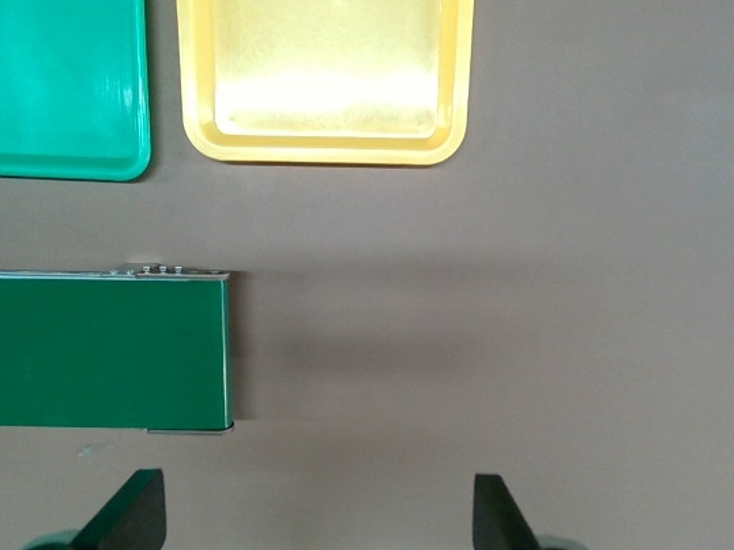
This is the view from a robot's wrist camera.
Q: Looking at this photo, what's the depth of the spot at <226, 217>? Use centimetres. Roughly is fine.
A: 54 centimetres
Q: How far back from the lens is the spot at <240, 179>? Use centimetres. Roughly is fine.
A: 53 centimetres
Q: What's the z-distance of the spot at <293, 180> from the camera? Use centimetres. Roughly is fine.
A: 53 centimetres
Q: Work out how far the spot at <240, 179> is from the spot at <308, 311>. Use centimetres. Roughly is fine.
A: 15 centimetres
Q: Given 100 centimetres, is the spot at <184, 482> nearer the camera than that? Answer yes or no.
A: Yes
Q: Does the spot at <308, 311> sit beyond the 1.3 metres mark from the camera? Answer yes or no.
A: No
